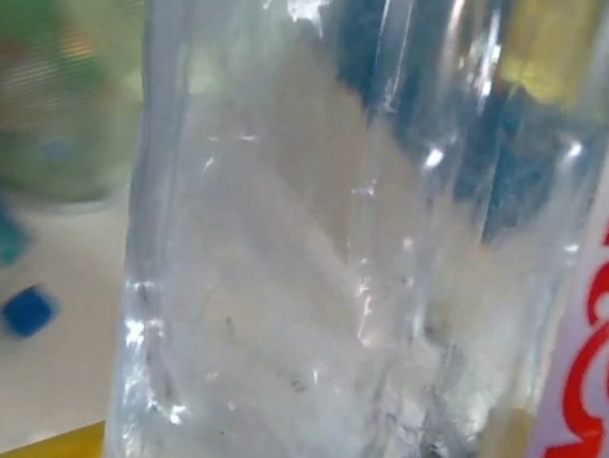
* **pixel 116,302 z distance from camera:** 48.3 centimetres
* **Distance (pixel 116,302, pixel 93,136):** 13.3 centimetres
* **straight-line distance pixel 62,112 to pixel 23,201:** 10.0 centimetres
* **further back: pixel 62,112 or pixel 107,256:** pixel 107,256
